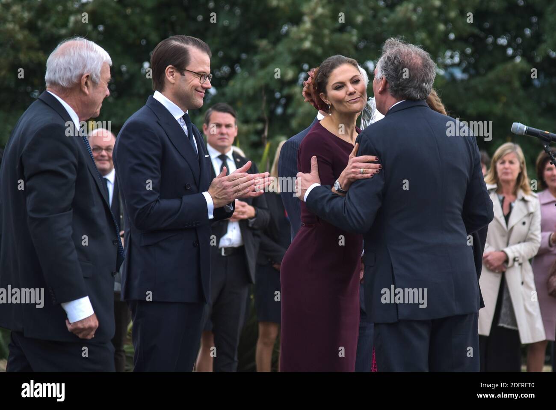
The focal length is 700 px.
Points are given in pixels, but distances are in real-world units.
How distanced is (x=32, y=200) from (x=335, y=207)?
55.1 inches

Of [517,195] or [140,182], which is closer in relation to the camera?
[140,182]

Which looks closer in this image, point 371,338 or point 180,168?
point 180,168

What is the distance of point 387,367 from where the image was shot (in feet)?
10.8

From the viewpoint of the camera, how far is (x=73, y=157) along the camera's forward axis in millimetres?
3076

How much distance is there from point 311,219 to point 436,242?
0.87 m

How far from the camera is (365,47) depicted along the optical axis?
14930 mm

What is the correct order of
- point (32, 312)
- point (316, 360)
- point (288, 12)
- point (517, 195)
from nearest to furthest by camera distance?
point (32, 312) < point (316, 360) < point (517, 195) < point (288, 12)

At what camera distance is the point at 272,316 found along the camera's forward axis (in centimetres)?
679

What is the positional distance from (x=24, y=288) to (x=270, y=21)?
13.1 metres

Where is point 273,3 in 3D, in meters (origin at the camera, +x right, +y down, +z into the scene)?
(-0.10, -3.95, 13.75)

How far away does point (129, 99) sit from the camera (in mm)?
14867

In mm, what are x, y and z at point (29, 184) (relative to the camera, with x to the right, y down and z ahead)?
(-1069, -90, 3012)

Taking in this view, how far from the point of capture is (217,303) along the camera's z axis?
6.09m

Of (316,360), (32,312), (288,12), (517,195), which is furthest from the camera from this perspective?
(288,12)

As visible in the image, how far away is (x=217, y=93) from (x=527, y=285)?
9.71 meters

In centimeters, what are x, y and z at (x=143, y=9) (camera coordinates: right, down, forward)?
(-295, -430, 1544)

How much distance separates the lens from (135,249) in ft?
11.9

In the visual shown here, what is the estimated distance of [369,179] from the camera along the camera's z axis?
3291 millimetres

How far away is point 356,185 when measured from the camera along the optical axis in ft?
10.9

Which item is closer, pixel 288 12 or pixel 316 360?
pixel 316 360

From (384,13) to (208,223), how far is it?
12066 millimetres

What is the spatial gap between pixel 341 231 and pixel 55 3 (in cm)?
1243
